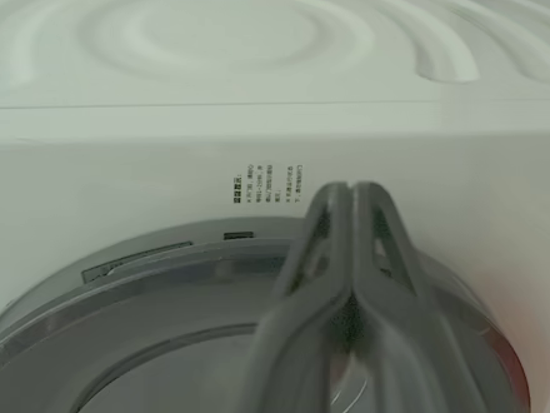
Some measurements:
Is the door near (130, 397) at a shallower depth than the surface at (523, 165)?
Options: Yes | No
No
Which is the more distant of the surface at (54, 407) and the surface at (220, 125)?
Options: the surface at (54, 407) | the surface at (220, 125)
the surface at (54, 407)
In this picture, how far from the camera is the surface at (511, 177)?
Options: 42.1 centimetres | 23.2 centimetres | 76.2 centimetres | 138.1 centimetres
42.1 centimetres
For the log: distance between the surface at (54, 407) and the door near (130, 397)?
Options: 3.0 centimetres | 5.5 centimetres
5.5 centimetres
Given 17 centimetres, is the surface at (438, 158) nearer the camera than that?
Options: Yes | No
No
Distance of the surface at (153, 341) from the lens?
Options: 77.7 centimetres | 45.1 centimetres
45.1 centimetres
